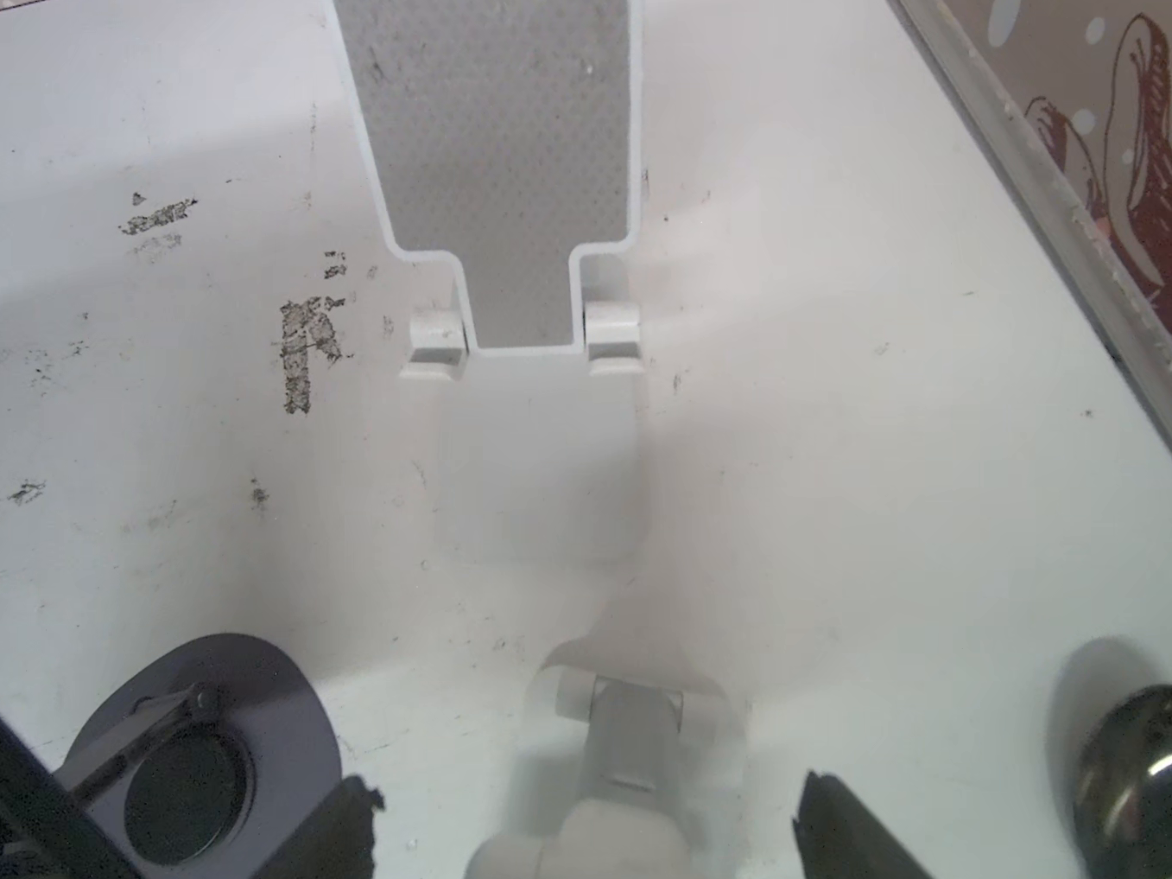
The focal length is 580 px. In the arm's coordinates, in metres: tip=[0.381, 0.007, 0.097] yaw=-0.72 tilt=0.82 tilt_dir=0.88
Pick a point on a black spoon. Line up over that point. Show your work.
Black spoon: pixel (1156, 798)
Spot straight below the gripper: (592, 755)
Offset right in the image ≈ 0.150 m
Offset up in the image ≈ -0.009 m
Image right, in the arm's axes = (cos(yaw), sin(yaw)) = (cos(-0.72), sin(-0.72)) = (0.752, -0.659)
Image up, in the arm's axes = (-sin(yaw), cos(yaw)) = (0.659, 0.752)
Move = offset right · image right + offset up · image up = 0.150 · (0.752, -0.659) + (-0.009) · (0.659, 0.752) = (0.107, -0.106) m
Target = tip + move = (0.381, 0.007) + (0.107, -0.106) = (0.488, -0.099) m
Distance to move = √(0.107² + (-0.106)²) = 0.151 m
Lined up to begin with (within 0.02 m)? 0.151 ≥ 0.02, so no
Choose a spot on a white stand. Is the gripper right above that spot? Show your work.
White stand: pixel (501, 143)
Spot straight below the gripper: (592, 755)
Offset right in the image ≈ -0.019 m
Offset up in the image ≈ 0.127 m
Image right, in the arm's axes = (cos(yaw), sin(yaw)) = (cos(-0.72), sin(-0.72)) = (0.752, -0.659)
Image up, in the arm's axes = (-sin(yaw), cos(yaw)) = (0.659, 0.752)
Move = offset right · image right + offset up · image up = -0.019 · (0.752, -0.659) + 0.127 · (0.659, 0.752) = (0.069, 0.108) m
Target = tip + move = (0.381, 0.007) + (0.069, 0.108) = (0.450, 0.115) m
Distance to move = √(0.069² + 0.108²) = 0.128 m
Lined up (within 0.02 m)? 0.128 ≥ 0.02, so no
